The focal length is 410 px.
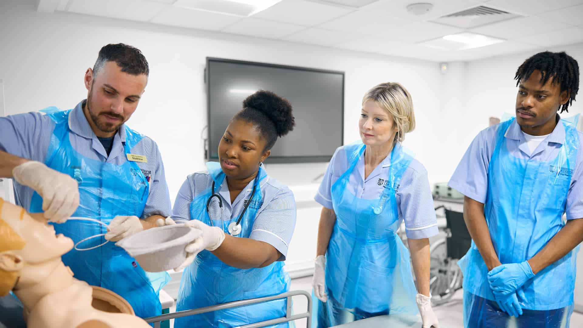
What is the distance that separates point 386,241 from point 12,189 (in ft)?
8.06

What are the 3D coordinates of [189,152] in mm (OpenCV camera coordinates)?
(-948, -108, 3791)

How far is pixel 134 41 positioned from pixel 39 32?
0.68 meters

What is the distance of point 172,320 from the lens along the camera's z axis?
315 centimetres

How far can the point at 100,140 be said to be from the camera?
1.28 meters

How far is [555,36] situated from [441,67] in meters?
1.58

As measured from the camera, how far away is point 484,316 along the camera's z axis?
5.62ft

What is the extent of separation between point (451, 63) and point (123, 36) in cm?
411

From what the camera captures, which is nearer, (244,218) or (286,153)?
(244,218)

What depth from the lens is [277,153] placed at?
414cm

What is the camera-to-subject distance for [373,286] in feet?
5.54

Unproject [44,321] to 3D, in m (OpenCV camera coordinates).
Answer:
(-0.49, 0.31, 0.82)

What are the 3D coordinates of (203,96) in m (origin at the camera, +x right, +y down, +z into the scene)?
(-0.81, -0.62, 3.80)

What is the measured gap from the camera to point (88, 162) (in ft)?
3.94

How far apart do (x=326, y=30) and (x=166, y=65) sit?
4.81 ft

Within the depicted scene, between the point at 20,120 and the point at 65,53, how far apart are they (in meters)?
2.40

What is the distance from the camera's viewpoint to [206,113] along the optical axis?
12.5 ft

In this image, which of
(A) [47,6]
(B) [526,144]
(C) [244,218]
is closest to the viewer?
(C) [244,218]

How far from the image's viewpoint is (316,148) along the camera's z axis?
4.39 metres

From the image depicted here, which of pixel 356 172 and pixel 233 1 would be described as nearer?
pixel 356 172

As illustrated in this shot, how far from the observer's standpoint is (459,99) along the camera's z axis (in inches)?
216

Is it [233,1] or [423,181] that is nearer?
[423,181]

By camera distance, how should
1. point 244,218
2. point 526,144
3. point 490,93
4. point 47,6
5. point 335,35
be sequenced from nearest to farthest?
point 244,218 < point 526,144 < point 47,6 < point 335,35 < point 490,93
